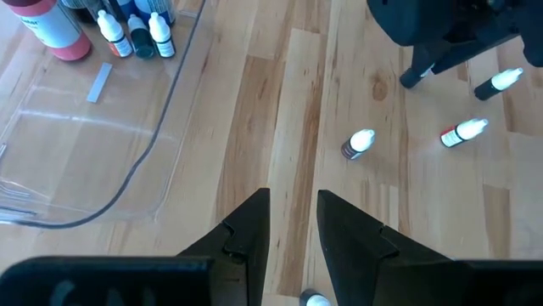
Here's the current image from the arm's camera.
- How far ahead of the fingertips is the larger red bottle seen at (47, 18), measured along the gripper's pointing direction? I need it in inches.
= 6
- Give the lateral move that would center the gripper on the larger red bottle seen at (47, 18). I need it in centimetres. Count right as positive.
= -20
